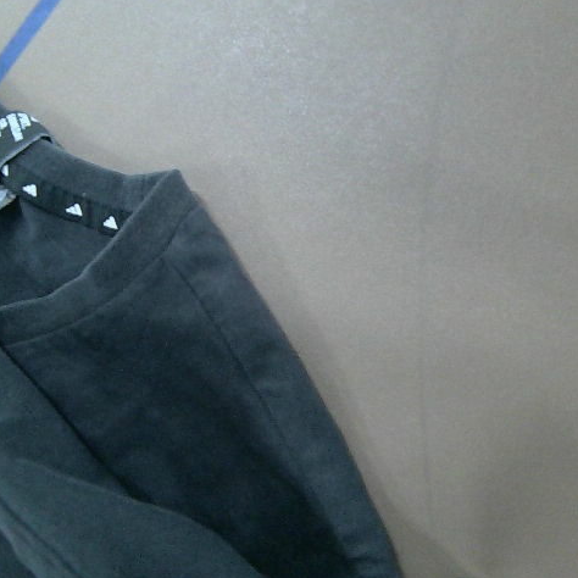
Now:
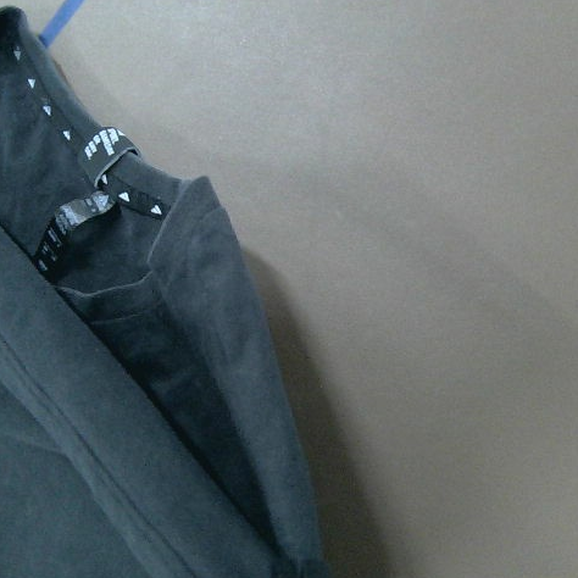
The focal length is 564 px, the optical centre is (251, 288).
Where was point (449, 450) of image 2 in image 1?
out of view
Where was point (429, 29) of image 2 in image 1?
out of view
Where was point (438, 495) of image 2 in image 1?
out of view
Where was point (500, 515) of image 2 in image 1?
out of view
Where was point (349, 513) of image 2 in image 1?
out of view
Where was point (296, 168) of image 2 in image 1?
[393, 145]
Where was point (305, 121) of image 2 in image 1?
[403, 78]
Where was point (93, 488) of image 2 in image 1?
out of view
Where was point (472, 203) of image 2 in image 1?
out of view
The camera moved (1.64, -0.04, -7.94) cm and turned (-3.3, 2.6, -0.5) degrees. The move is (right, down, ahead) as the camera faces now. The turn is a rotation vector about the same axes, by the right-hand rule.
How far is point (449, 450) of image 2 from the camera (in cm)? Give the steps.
Same point in image 1: out of view, so can't triangulate
Depth by eye ≈ 22.2 cm
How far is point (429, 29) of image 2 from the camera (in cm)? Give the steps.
Same point in image 1: out of view, so can't triangulate
Depth by eye ≈ 24.3 cm
